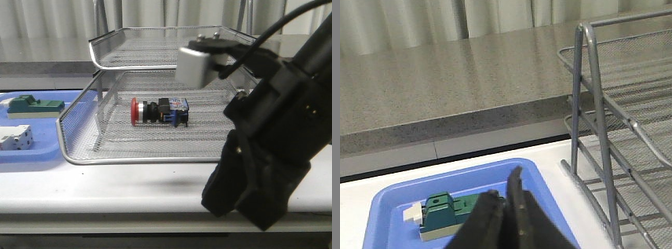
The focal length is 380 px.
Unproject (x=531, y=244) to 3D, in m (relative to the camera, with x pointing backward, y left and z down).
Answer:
(-0.084, -0.006, 0.026)

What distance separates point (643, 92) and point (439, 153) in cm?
38.8

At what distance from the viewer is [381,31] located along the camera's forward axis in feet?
4.14

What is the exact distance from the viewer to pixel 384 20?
49.29 inches

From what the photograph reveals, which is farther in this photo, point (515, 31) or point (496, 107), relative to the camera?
point (515, 31)

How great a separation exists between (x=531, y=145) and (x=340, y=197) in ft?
1.18

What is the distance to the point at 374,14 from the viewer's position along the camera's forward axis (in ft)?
4.03

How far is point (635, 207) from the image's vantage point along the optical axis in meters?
0.53

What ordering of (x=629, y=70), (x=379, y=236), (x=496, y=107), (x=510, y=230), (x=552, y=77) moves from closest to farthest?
1. (x=510, y=230)
2. (x=379, y=236)
3. (x=629, y=70)
4. (x=496, y=107)
5. (x=552, y=77)

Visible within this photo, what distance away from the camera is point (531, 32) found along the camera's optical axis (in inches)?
48.92

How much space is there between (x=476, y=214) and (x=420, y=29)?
48.69 inches

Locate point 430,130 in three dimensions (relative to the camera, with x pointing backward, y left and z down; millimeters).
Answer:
(-704, 138, 12)

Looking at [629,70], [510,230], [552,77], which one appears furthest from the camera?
[552,77]

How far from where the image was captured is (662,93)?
0.51 metres

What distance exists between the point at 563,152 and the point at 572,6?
0.78 m

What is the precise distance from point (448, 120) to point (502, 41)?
0.56 m

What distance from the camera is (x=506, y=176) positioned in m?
0.64

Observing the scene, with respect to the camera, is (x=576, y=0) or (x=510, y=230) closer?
(x=510, y=230)

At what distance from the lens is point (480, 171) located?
63.2 cm

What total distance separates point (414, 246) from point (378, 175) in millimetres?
243

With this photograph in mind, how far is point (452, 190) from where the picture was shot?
0.63 meters

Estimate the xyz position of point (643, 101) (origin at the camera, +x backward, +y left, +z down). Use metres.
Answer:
(-0.513, -0.183, -0.030)
